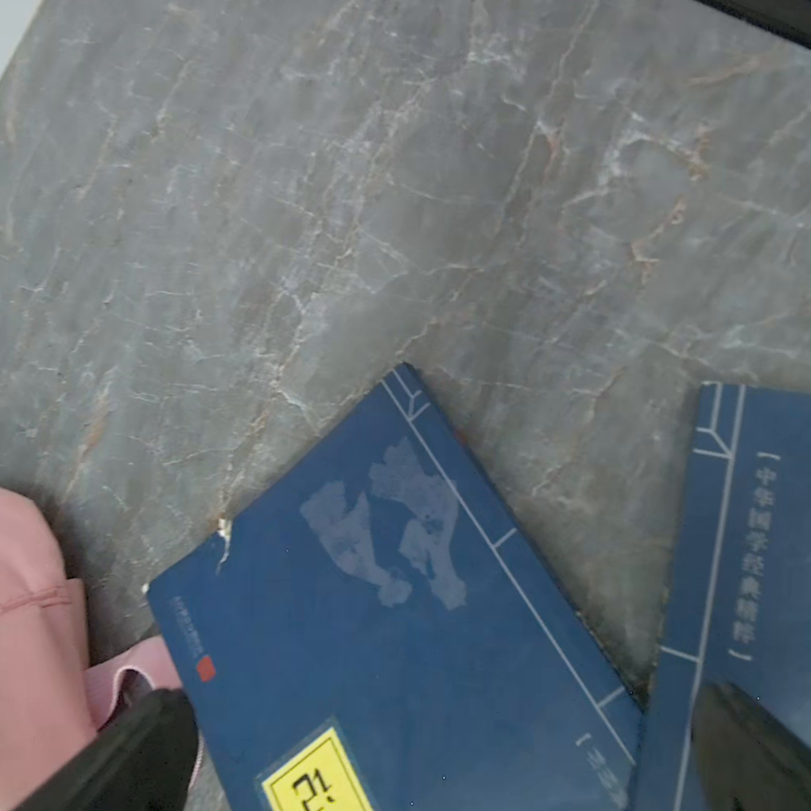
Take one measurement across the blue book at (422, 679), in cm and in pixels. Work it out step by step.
Real size ≈ 13.1 cm
Edge pixels: (230, 806), (559, 590)
Size in pixels = √((559 − 230)² + (806 − 590)²) = 394 px
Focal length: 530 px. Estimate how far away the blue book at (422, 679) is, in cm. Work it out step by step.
Depth = focal length × real size ÷ size in pixels = 530 × 13.1 ÷ 394 = 17.6 cm
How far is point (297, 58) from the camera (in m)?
0.248
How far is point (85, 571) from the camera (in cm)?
26.0
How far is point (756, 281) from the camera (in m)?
0.154
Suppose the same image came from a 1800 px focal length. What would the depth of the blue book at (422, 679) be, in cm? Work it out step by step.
Depth = focal length × real size ÷ size in pixels = 1800 × 13.1 ÷ 394 = 59.8 cm
